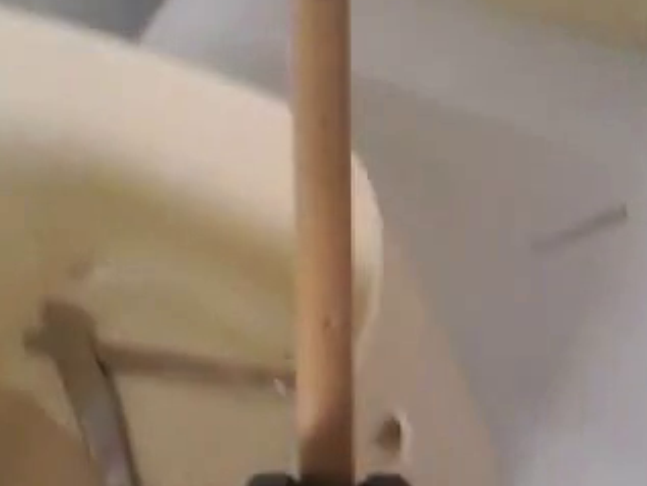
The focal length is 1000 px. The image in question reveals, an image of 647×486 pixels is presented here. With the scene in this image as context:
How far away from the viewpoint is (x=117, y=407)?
0.415 meters

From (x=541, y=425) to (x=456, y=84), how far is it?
0.540 feet

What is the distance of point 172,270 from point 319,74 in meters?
0.329

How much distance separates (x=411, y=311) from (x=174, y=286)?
21.2 centimetres

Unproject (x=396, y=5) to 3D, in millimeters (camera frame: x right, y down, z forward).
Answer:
(34, -110, 472)

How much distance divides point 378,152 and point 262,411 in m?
0.129

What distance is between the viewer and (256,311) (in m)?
0.411

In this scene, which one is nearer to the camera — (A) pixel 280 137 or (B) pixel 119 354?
(A) pixel 280 137

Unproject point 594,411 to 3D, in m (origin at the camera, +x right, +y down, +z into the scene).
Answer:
(0.093, 0.058, 0.345)

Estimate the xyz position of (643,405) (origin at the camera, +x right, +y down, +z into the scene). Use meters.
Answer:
(0.108, 0.055, 0.339)

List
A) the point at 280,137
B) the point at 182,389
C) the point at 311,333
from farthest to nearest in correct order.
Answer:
the point at 182,389 > the point at 280,137 > the point at 311,333

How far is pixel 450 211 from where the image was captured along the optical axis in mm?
415

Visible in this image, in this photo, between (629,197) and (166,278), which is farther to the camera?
(166,278)

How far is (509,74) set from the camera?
1.434 ft

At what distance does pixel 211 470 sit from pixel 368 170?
14.8 cm

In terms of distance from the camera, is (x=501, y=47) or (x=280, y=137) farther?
(x=501, y=47)

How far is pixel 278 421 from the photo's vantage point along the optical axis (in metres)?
0.385

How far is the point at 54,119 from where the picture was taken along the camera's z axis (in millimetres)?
367

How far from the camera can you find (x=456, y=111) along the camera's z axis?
439mm

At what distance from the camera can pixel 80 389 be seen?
1.392 ft

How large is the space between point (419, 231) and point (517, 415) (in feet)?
0.307

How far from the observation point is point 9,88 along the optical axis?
0.360 metres

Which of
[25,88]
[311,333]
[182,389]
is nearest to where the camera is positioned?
[311,333]
